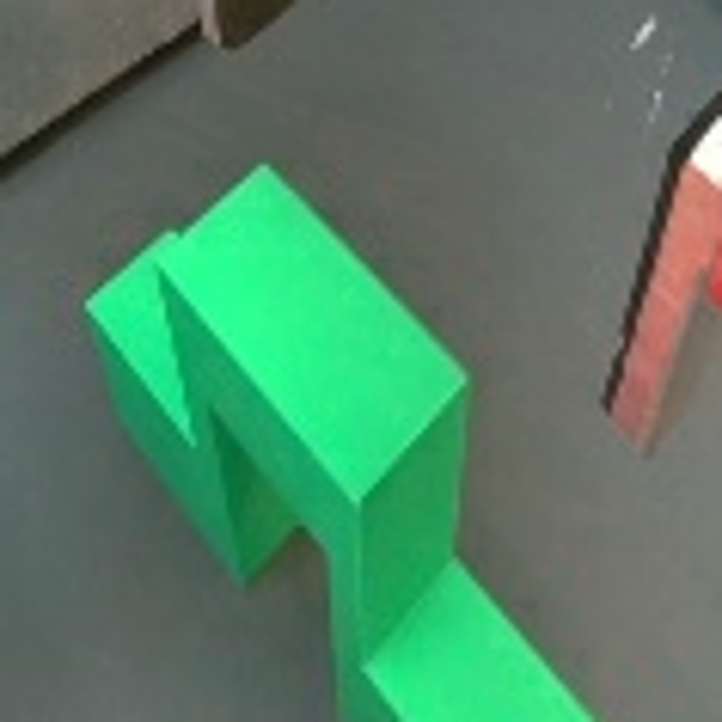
Is the surface at (419, 541) nearer the camera than the surface at (168, 82), or is it the reverse? surface at (419, 541)
Which is nearest the camera out of the surface at (461, 663) and the surface at (247, 357)? surface at (247, 357)
Does the camera see the surface at (449, 33) from a shorter distance than the surface at (669, 694)? no
